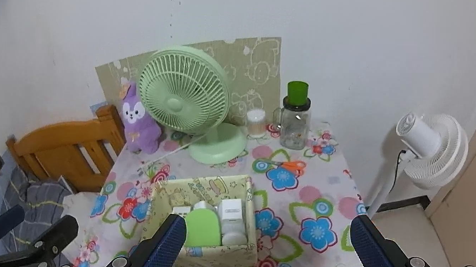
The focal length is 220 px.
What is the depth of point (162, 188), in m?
0.412
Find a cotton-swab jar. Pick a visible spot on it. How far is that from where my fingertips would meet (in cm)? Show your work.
Where the fingertips would meet: pixel (269, 216), depth ≈ 12.9 cm
Cotton-swab jar: pixel (256, 123), depth ≈ 62.6 cm
Forward = object depth - fingertip depth = 62.6 - 12.9 = 49.7 cm
Right of the fingertips ≈ -3.4 cm
Down from the fingertips ≈ -13.2 cm
Total distance = sqrt(forward^2 + right^2 + down^2) = sqrt(49.7^2 + (-3.4)^2 + (-13.2)^2) = 51.5 cm
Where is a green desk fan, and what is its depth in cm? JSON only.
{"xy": [188, 98], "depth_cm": 40.0}
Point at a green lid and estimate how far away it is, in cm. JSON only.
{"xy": [297, 93], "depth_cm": 50.8}
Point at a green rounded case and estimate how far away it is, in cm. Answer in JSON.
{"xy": [202, 228], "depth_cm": 37.8}
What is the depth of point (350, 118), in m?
0.737
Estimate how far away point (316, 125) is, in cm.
70.6
